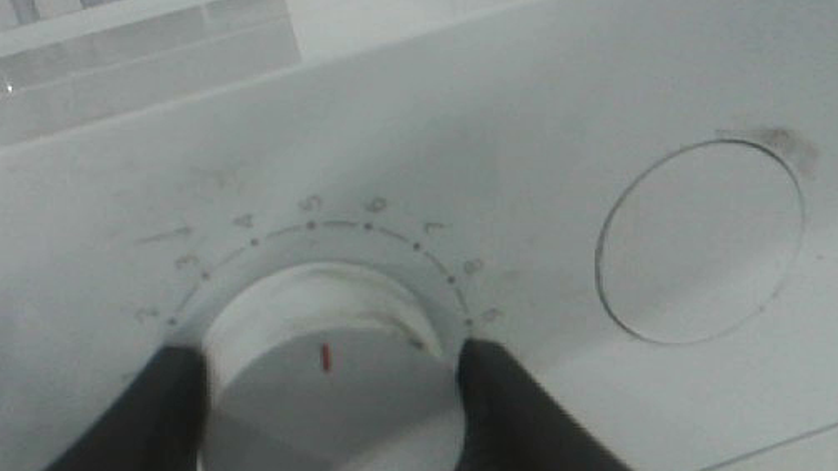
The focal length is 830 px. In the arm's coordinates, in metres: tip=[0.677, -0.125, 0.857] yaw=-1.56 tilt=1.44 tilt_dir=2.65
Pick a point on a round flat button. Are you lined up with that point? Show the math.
Round flat button: pixel (702, 242)
Where the gripper would land if lowered straight down: (321, 407)
Offset right in the image ≈ -0.008 m, after correcting for the viewing angle (in raw pixels, the point is right of the landing spot)
Offset up in the image ≈ -0.007 m, after correcting for the viewing angle (in raw pixels, the point is above the landing spot)
Image right, in the arm's axes = (cos(yaw), sin(yaw)) = (cos(-1.56), sin(-1.56)) = (0.011, -1.000)
Image up, in the arm's axes = (-sin(yaw), cos(yaw)) = (1.000, 0.011)
Move = offset right × image right + offset up × image up = -0.008 × (0.011, -1.000) + (-0.007) × (1.000, 0.011) = (-0.007, 0.008) m
Goal = tip + move = (0.677, -0.125) + (-0.007, 0.008) = (0.670, -0.117) m
Distance to move = √((-0.007)² + 0.008²) = 0.011 m
Lined up (within 0.02 m)? 0.011 < 0.02, so yes
